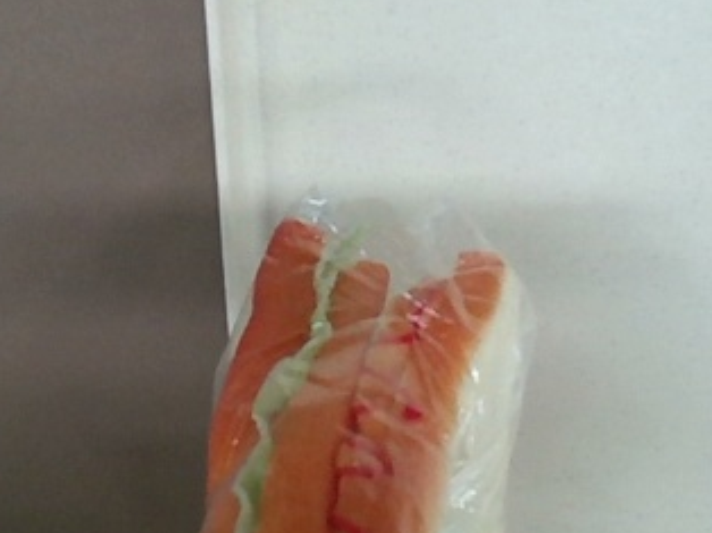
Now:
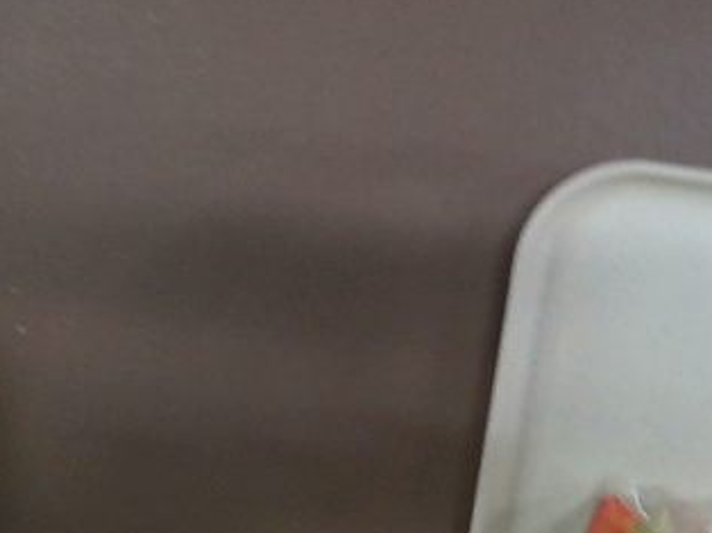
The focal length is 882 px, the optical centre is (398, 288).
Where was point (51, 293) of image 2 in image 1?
out of view
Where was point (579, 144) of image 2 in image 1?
out of view
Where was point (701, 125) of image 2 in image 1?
out of view
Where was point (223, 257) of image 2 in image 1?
out of view
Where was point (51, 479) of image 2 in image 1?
out of view
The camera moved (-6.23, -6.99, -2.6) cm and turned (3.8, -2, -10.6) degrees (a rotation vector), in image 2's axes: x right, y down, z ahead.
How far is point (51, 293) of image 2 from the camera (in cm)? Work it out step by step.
Match in image 1: out of view, so can't triangulate
Estimated depth ≈ 31.5 cm
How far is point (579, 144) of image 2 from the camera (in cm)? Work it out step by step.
Match in image 1: out of view, so can't triangulate
Estimated depth ≈ 26.8 cm
